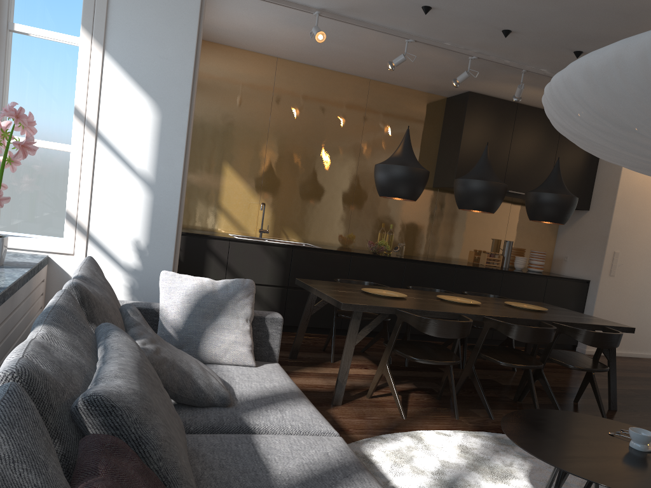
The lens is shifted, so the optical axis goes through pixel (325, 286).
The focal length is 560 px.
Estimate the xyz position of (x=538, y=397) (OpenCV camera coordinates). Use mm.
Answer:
(1730, 903, 4561)

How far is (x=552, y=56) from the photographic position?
472cm

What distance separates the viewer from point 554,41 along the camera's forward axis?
172 inches

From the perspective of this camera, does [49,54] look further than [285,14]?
Yes

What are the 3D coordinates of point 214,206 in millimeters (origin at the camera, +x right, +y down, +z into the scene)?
(-1174, -847, 5947)

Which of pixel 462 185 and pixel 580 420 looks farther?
pixel 462 185

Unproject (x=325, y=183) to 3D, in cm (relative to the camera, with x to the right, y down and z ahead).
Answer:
(0, -115, 630)

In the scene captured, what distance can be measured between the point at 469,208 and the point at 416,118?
2.57 metres

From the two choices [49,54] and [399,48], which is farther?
[49,54]

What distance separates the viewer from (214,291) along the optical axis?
275cm

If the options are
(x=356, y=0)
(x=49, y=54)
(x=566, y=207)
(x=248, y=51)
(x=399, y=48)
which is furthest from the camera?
(x=49, y=54)

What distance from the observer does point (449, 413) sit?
3828mm

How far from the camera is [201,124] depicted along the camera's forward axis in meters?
5.77

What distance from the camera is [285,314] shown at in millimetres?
5655

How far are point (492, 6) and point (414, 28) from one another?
794mm

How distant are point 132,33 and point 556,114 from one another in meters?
2.26

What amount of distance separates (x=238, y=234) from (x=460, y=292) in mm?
2533

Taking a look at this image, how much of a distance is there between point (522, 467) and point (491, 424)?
2.26 feet

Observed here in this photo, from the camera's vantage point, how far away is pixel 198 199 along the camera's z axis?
5.88 metres

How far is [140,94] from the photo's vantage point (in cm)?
294

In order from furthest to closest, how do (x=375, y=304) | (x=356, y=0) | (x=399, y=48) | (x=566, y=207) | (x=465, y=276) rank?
1. (x=465, y=276)
2. (x=399, y=48)
3. (x=566, y=207)
4. (x=356, y=0)
5. (x=375, y=304)

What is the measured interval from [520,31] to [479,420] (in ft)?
9.54

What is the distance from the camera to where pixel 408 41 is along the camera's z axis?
4710mm
